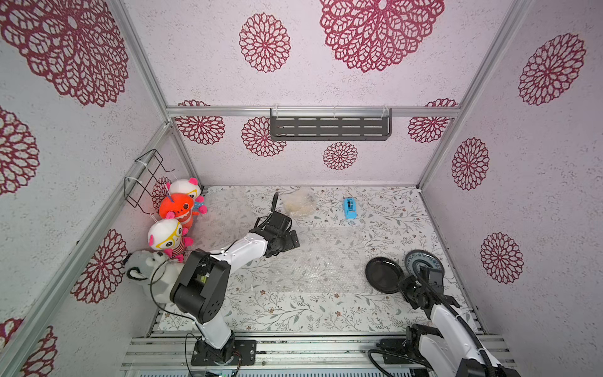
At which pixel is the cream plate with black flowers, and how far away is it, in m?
(298, 202), 1.117 m
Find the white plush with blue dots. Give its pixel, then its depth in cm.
(190, 186), 95.8 cm
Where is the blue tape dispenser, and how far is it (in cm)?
(350, 203), 110.9 cm
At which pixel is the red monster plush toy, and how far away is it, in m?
(184, 214), 0.929 m
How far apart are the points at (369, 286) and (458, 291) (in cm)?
34.2
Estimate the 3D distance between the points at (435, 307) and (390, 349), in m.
0.269
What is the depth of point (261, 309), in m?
0.847
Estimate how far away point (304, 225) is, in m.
1.088
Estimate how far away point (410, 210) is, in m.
1.145
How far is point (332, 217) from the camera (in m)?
1.118
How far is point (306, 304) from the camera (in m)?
0.857
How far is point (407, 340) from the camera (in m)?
0.699
